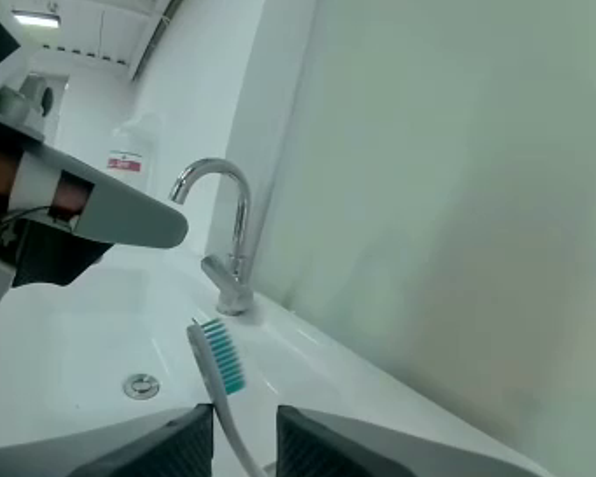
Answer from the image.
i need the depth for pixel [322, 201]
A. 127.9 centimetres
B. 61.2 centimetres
B.
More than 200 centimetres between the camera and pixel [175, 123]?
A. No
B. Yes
A.
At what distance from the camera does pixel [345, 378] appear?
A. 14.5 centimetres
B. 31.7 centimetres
B.
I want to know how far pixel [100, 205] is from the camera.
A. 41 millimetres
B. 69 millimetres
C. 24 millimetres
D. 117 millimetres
D.
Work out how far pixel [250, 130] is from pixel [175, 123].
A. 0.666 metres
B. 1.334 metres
A.
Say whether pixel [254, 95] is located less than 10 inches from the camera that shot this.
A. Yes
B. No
B.
